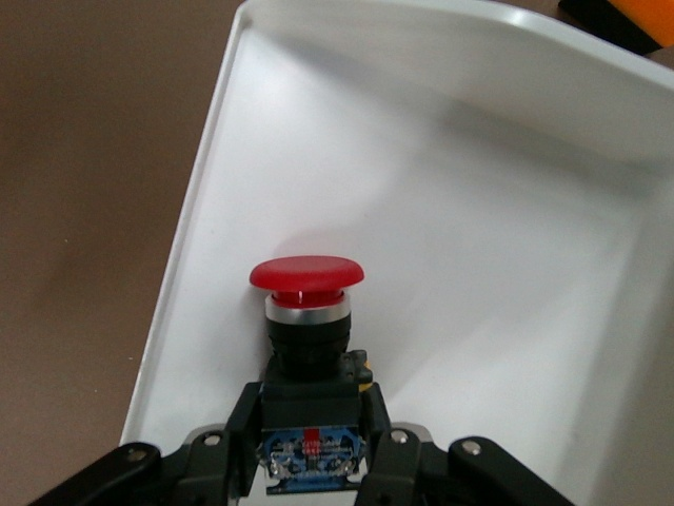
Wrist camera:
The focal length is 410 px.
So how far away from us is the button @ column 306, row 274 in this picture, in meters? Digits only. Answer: 0.128
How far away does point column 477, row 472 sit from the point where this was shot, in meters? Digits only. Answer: 0.098
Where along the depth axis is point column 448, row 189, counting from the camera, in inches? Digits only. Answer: 6.6
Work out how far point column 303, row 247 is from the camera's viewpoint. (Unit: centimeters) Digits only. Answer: 15.9
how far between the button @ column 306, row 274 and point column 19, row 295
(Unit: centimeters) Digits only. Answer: 27.2
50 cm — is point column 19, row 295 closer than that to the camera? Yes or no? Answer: yes
